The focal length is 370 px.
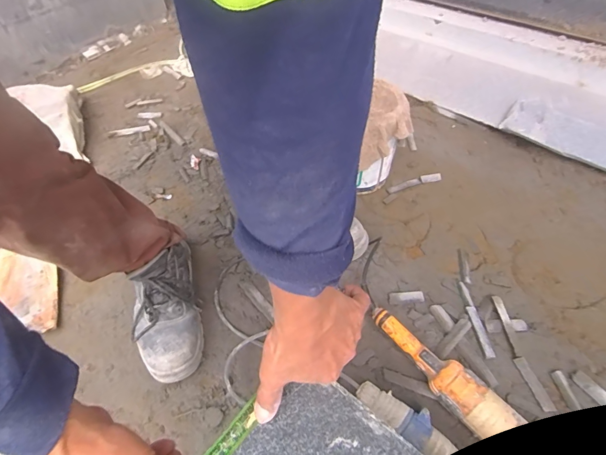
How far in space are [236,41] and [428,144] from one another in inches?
36.81

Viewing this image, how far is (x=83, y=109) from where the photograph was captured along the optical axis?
112.9 cm

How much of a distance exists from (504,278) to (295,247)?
2.209ft

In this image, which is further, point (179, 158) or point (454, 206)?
point (179, 158)

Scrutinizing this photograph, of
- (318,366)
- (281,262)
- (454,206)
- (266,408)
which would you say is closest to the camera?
(281,262)

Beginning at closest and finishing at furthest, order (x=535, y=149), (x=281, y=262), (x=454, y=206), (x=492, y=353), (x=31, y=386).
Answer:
(x=281, y=262)
(x=31, y=386)
(x=492, y=353)
(x=454, y=206)
(x=535, y=149)

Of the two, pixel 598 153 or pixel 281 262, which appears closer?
pixel 281 262

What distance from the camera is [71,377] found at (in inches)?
12.16

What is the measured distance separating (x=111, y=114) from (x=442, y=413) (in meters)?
1.161

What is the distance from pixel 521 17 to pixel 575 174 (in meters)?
0.439

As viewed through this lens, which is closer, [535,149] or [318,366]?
[318,366]

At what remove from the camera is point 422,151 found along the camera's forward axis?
3.205ft

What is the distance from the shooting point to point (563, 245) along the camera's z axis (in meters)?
0.793

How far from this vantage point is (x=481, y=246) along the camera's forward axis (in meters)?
0.807

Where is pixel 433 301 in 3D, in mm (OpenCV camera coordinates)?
(252, 144, 709)

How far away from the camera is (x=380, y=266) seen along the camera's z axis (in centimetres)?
75.2

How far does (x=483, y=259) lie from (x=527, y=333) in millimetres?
168

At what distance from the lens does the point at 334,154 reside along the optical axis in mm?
179

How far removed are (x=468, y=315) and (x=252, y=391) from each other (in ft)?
1.364

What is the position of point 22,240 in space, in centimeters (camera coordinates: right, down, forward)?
(-30.1, 1.4, 39.4)

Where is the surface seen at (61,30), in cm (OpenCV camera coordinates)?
(-83.5, -68.1, 127.1)

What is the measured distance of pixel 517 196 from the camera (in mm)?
886

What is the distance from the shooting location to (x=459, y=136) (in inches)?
40.17
